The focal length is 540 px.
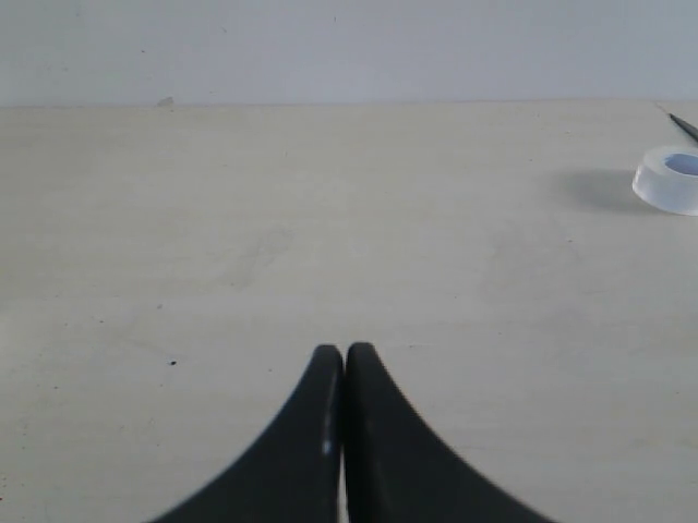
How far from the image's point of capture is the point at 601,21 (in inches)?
24.67

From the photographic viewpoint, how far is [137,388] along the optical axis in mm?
328

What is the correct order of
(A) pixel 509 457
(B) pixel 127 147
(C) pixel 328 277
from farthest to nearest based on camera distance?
(B) pixel 127 147 → (C) pixel 328 277 → (A) pixel 509 457

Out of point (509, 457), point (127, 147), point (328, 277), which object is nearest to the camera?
point (509, 457)

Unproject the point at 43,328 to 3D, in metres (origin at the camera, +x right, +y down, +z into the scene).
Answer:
(-0.208, 0.063, 0.370)

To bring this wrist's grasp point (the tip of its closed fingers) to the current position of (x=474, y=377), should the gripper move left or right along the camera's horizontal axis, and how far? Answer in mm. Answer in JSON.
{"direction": "right", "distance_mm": 78}

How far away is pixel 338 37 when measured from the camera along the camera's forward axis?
0.636 m

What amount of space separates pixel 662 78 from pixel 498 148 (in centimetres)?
26.1

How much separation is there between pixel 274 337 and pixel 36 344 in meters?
0.156

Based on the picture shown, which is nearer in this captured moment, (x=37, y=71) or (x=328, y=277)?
(x=328, y=277)

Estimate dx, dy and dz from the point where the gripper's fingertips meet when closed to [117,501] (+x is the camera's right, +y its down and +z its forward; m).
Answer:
(-0.114, 0.101, 0.151)

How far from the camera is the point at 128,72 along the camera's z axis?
0.663 m

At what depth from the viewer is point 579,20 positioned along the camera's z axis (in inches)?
24.63

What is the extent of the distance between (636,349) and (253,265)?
27.4 centimetres

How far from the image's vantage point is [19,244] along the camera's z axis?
449mm

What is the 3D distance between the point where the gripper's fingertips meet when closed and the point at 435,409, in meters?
0.210

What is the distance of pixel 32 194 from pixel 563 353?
48.2cm

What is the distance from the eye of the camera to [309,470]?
0.232 ft

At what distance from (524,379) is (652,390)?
7.4 cm

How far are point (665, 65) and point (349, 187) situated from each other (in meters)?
0.441

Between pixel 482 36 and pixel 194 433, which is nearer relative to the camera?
pixel 194 433

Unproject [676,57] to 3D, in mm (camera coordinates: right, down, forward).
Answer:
(396, -216, 652)

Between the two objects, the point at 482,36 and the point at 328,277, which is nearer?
the point at 328,277

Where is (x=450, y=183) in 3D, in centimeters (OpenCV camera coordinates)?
(10.1, -5.2, 52.3)

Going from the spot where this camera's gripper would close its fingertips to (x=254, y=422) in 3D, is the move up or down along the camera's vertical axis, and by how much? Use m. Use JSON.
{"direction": "down", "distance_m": 0.074}

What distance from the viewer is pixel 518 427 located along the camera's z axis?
0.989ft

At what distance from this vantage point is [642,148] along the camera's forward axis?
1.887 feet
